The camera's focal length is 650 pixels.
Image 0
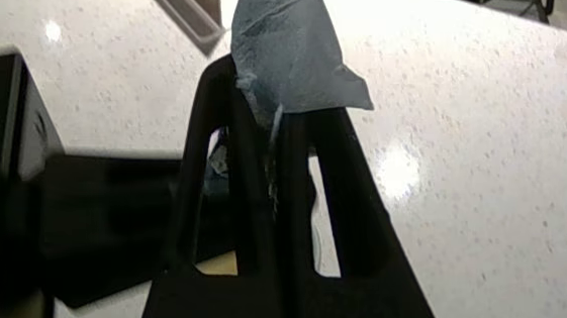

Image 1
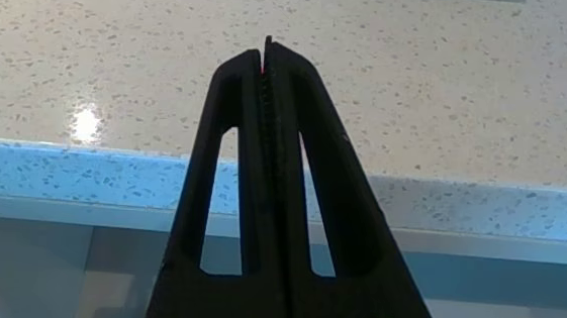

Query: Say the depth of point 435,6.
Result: 380 mm.
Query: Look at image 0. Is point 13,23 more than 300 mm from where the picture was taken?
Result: Yes.
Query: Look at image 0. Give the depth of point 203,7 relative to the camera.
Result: 622 mm.
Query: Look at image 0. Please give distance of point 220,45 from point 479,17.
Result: 247 mm.
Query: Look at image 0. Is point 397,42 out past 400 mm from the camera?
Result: Yes.
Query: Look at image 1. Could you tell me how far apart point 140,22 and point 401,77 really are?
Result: 140 mm.
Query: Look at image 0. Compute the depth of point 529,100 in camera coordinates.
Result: 571 mm.
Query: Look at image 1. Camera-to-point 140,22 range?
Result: 341 mm.
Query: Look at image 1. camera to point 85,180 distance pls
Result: 292 mm.
